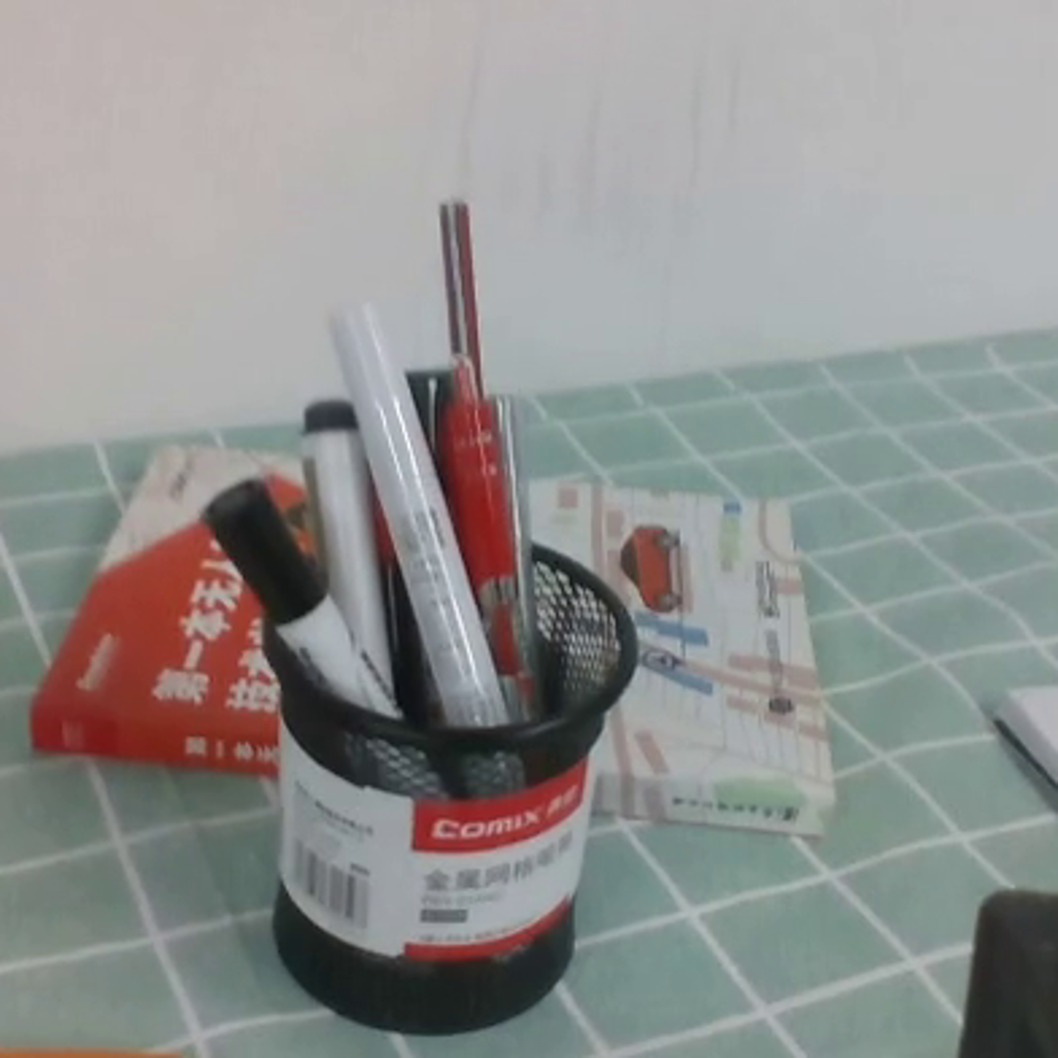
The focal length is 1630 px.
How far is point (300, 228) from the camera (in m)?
0.639
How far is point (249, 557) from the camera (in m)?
0.366
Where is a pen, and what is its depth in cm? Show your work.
Pixel: (338, 479)
Opposite edges: (327, 400), (358, 644)
Span in the image = √((358 - 327)² + (644 - 400)²) = 246 px
True span ≈ 6.1 cm
Distance = focal length × true span / span in the image = 1630 × 6.1 / 246 = 40.4 cm
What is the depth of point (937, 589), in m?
0.626
